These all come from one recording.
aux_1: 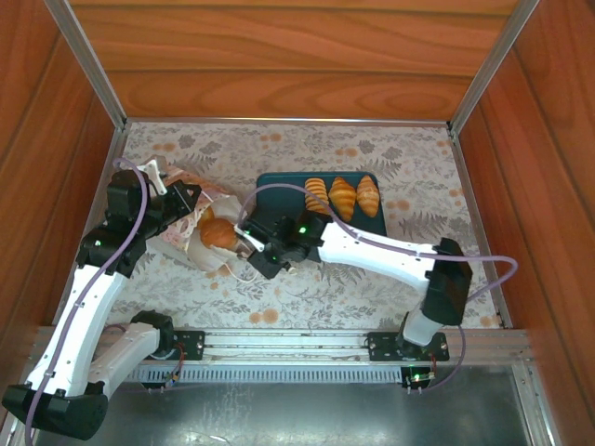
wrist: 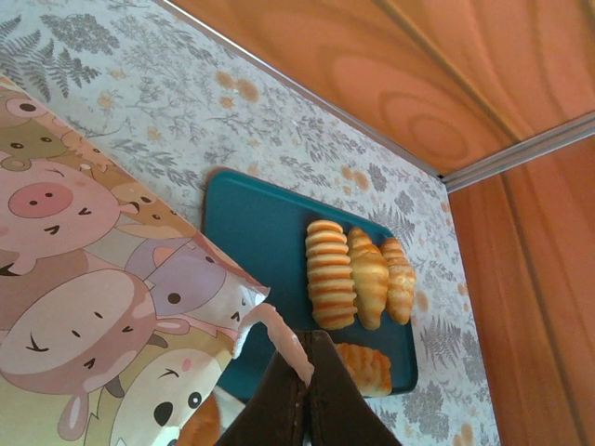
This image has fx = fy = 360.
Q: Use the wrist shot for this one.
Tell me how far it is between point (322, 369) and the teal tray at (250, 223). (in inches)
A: 16 inches
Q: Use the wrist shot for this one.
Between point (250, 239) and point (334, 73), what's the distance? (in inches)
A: 15 inches
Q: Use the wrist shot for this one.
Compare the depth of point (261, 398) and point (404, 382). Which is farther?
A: Point (404, 382)
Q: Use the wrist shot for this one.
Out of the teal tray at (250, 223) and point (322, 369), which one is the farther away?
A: The teal tray at (250, 223)
